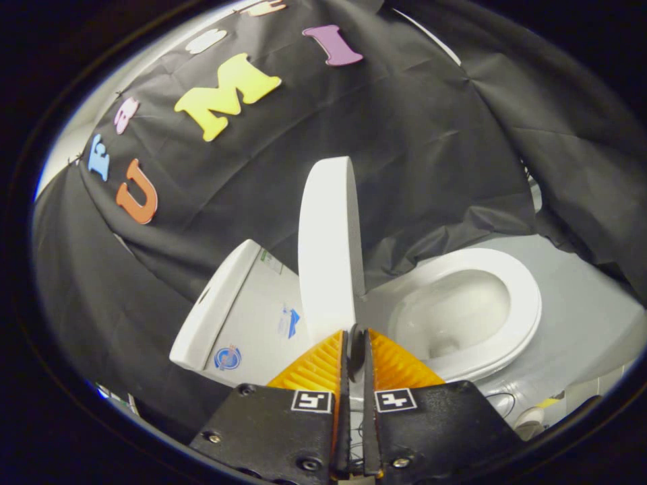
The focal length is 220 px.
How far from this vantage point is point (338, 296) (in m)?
0.14

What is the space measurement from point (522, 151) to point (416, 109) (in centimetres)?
49.1

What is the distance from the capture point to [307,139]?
0.77 m

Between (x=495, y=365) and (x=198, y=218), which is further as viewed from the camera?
(x=198, y=218)

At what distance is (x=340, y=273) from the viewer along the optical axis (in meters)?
0.14

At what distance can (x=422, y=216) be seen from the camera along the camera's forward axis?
3.216 ft

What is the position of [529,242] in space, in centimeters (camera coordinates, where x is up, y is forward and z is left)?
(0.6, 60.8, -86.3)

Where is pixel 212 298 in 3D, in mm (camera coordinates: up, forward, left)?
(-109, 337, 200)

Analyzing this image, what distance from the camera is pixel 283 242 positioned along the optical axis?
1.05 metres

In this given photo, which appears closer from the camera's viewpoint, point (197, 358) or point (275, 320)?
point (197, 358)

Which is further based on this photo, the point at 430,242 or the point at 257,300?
the point at 430,242

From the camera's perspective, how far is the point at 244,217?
949 mm

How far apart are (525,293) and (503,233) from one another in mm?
779

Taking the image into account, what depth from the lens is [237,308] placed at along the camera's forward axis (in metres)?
0.36

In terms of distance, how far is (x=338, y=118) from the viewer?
72.3 cm

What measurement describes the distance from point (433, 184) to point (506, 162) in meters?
0.40

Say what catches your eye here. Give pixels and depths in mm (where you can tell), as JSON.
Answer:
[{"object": "thin cable", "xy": [504, 402]}, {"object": "bowl", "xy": [451, 317]}, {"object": "tank", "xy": [236, 317], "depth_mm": 346}, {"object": "white seat ring", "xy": [526, 304]}, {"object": "white toilet lid", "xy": [329, 242], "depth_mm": 150}]

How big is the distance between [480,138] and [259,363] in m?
1.13
